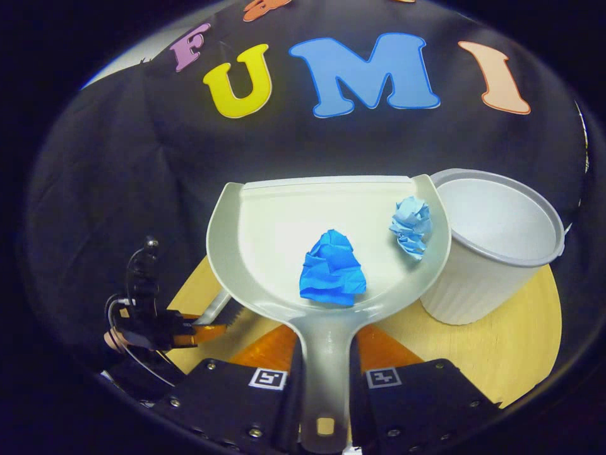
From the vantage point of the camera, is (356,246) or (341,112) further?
(341,112)

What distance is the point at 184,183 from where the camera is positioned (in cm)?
72.2

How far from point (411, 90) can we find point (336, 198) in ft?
1.373

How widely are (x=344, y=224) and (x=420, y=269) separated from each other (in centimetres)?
8.0

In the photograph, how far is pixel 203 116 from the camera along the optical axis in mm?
525

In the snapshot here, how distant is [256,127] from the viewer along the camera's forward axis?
546mm

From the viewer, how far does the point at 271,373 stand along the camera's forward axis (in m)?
0.066

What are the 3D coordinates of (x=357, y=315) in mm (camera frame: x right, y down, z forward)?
(38, 72, 129)

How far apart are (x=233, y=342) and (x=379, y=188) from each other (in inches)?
16.13

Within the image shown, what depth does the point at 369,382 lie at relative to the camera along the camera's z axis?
0.179 feet

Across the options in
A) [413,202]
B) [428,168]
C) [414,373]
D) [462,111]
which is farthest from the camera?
[428,168]

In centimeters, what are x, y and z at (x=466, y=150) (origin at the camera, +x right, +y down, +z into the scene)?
(42.5, -24.3, 36.8)

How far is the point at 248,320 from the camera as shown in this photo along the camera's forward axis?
380mm

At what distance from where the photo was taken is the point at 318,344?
0.102 m

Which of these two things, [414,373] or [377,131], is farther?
[377,131]

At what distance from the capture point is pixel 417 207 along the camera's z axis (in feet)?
0.480

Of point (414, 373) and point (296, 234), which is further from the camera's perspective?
point (296, 234)

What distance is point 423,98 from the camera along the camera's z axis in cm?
31.5

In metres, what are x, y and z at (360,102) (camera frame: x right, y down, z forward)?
(0.131, -0.358, 0.400)

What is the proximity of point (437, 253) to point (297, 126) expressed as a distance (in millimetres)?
530

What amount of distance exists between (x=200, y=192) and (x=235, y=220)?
69.1 centimetres

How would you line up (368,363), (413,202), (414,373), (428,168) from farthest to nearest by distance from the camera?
1. (428,168)
2. (413,202)
3. (368,363)
4. (414,373)

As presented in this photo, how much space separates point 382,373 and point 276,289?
0.119 metres
